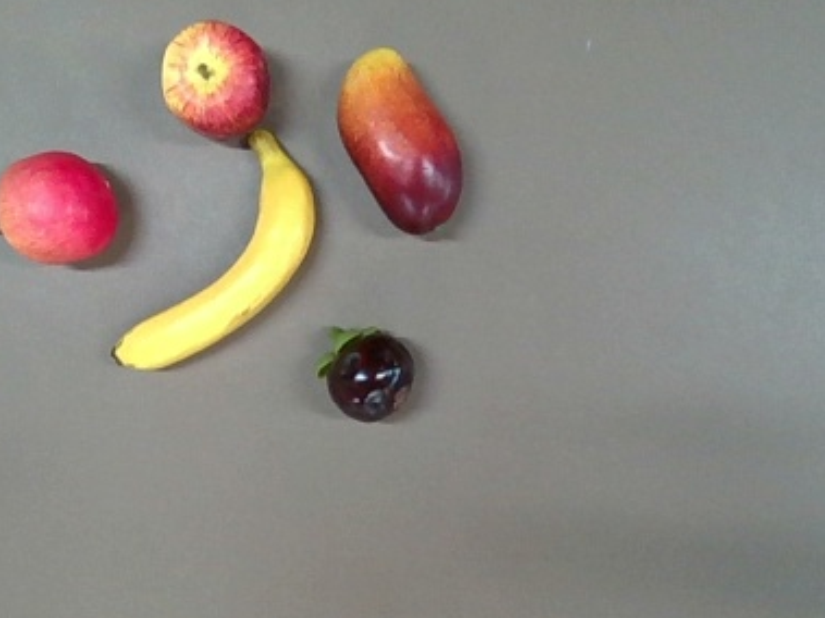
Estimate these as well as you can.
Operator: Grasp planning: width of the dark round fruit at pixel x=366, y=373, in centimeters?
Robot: 6.1 cm
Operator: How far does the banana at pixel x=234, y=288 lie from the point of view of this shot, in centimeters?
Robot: 56.9 cm
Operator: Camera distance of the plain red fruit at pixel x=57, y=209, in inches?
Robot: 21.6 in
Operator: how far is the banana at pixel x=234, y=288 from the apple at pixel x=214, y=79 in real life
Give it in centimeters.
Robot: 13.3 cm
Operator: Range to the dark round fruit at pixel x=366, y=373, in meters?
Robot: 0.556 m
